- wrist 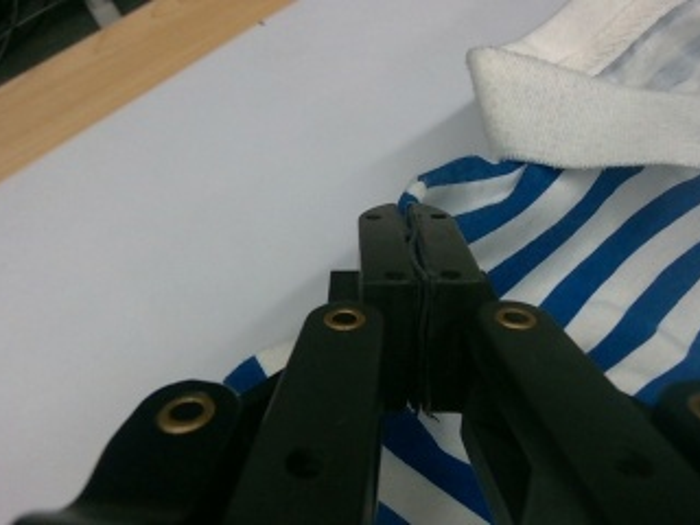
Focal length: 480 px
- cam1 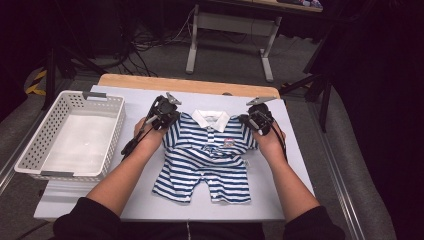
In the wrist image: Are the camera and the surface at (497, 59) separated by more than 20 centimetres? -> Nope.
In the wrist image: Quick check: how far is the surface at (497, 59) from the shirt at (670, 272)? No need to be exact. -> 8 centimetres.
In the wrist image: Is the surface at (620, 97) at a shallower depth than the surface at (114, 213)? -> Yep.
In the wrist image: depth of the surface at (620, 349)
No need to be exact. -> 13 centimetres.
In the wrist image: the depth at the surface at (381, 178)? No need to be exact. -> 20 centimetres.
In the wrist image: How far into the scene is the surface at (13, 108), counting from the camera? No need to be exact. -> 28 centimetres.
